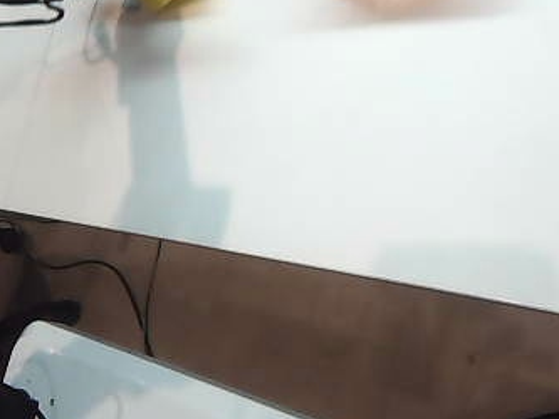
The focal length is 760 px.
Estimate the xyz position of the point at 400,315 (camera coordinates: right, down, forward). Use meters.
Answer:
(0.209, 0.184, 1.338)

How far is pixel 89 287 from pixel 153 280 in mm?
245

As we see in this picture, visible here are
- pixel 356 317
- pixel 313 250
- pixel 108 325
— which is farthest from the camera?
pixel 108 325

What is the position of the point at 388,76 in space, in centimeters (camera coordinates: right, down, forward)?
(6.5, -7.9, 44.8)

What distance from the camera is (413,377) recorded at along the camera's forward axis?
1.30 m

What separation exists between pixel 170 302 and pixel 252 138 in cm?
126.3

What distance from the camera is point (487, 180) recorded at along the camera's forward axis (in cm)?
39.3

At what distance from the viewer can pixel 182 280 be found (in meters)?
1.72

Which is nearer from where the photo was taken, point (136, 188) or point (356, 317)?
point (136, 188)

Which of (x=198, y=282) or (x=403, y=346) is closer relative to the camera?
(x=403, y=346)

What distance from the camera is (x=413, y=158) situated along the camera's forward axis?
0.42 metres

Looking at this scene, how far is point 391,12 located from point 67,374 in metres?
0.36

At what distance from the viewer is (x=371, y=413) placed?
4.377 feet

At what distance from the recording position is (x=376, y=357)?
4.428 ft

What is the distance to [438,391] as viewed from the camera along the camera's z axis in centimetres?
126.1

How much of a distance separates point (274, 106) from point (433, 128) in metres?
0.13

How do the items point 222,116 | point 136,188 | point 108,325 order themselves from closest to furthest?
point 222,116 < point 136,188 < point 108,325

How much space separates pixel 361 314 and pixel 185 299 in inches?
18.61

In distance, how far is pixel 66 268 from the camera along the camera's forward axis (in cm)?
202.8

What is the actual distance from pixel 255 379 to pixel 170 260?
0.38 meters

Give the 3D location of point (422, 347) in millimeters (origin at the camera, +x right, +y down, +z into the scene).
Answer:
(239, 231, 1298)

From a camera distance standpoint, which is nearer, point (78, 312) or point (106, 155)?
point (106, 155)

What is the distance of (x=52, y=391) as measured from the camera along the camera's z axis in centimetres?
59.6
